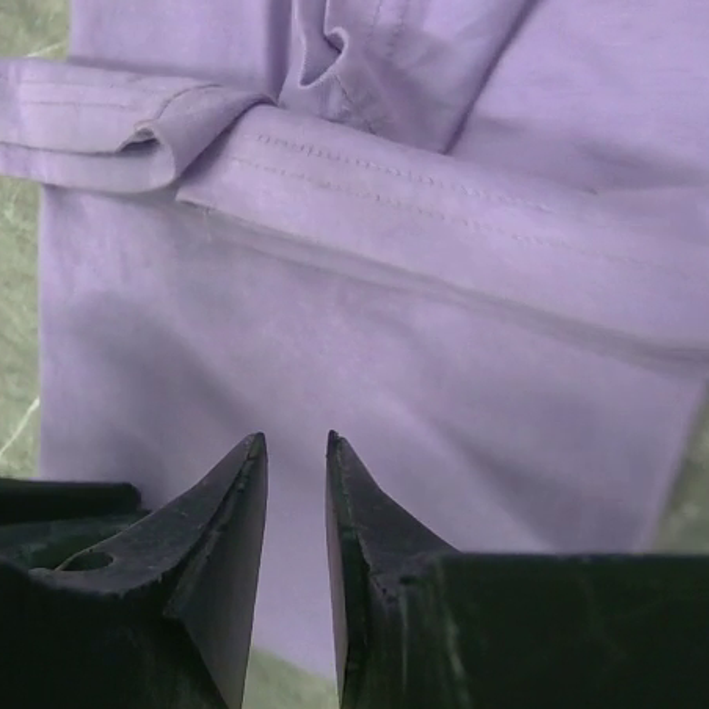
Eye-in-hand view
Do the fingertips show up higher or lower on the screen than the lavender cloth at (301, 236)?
lower
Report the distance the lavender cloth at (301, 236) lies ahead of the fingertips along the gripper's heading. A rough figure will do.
4 centimetres
